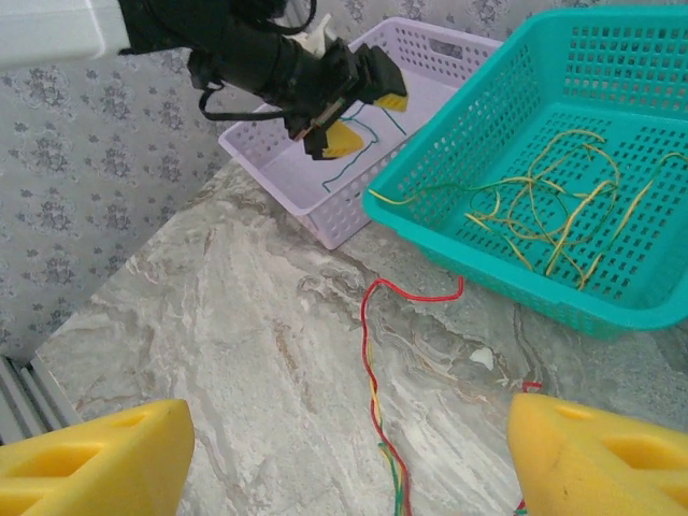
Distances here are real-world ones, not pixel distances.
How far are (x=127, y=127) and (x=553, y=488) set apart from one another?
71.0 cm

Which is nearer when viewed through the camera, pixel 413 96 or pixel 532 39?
pixel 532 39

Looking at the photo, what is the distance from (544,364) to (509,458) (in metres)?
0.083

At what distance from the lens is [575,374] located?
1.119ft

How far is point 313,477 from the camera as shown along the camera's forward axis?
0.360 m

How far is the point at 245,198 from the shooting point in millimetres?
634

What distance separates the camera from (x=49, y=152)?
0.569m

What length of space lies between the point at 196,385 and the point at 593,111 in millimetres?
561

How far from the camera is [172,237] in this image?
25.08 inches

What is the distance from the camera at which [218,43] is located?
30.7 centimetres

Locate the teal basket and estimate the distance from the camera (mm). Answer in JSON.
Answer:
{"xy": [473, 108], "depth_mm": 449}

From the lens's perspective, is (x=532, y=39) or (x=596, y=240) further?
(x=532, y=39)

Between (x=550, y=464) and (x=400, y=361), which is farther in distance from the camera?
(x=400, y=361)

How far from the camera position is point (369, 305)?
44.7 centimetres

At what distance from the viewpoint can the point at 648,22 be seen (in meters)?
0.417

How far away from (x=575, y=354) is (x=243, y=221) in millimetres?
443

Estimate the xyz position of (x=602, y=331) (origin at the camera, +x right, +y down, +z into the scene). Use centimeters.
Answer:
(19.6, 5.6, 31.8)

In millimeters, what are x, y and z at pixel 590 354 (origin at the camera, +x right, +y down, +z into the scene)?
(204, 80, 347)
